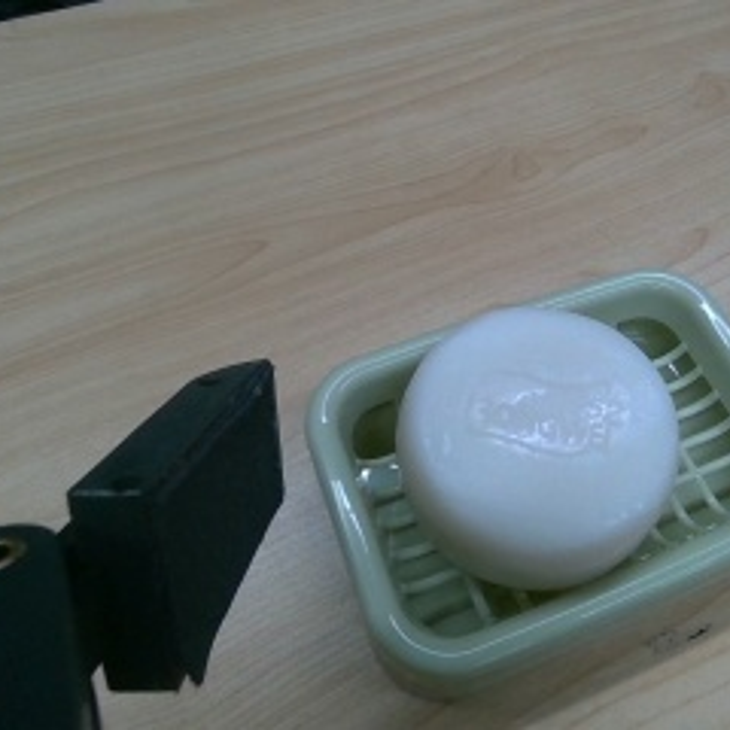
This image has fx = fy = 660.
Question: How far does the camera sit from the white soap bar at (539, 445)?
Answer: 144 millimetres

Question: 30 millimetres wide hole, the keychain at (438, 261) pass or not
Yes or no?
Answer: not in this picture

